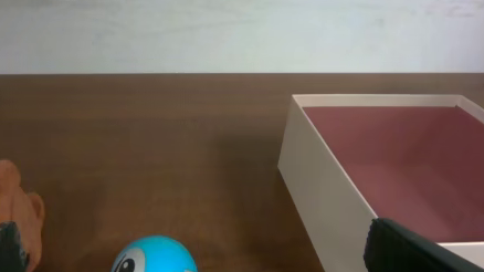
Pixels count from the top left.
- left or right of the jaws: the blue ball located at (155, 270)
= left
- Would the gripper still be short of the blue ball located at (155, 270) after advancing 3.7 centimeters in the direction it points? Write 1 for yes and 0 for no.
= 1
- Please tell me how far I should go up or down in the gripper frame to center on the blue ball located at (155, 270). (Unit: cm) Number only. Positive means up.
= -11.2
